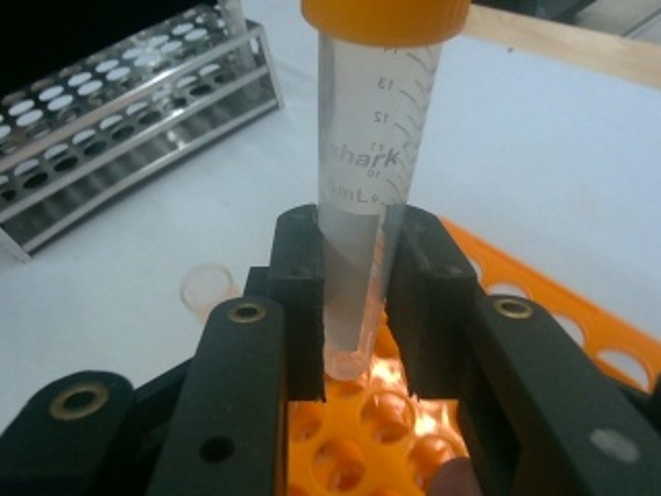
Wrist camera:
Q: Could you check which is nearer to the camera, the surface at 240,182 or the tube at 370,156?
A: the tube at 370,156
Q: Depth to the surface at 306,69, please. Measure in inches.
A: 17.3 inches
Q: Work out how much farther the surface at 633,141 lies from the camera than the surface at 209,395 does. Measure in inches.
A: 9.5 inches
Q: Estimate the distance that separates the surface at 209,395 and the tube at 370,156. Measure in inches.
A: 1.6 inches
